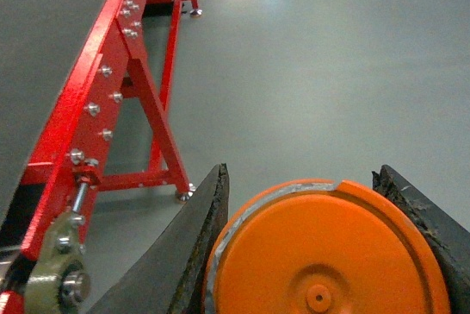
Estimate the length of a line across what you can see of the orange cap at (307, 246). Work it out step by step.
Actual size ≈ 4.2 cm
Edge pixels: (213, 246), (429, 246)
Size in the image = 429 − 213 = 216 px
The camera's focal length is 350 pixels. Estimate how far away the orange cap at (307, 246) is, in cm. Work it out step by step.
Depth = focal length × actual size ÷ size in the image = 350 × 4.2 ÷ 216 = 6.8 cm
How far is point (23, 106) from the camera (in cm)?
45.9
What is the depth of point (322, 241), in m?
0.066
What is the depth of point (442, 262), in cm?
6.4
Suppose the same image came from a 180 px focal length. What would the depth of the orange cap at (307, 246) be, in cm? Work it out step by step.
Depth = focal length × actual size ÷ size in the image = 180 × 4.2 ÷ 216 = 3.5 cm
